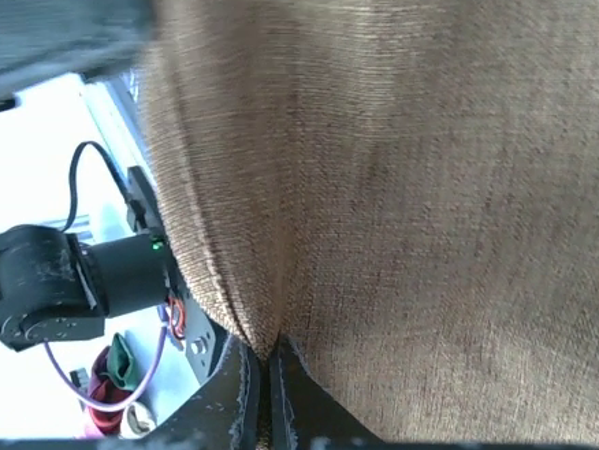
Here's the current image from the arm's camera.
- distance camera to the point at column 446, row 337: 15.7 cm
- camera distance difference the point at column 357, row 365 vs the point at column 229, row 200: 3.1 cm
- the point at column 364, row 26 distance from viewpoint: 14.0 cm
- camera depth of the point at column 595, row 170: 12.7 cm
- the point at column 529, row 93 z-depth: 13.1 cm
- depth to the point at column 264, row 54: 14.0 cm
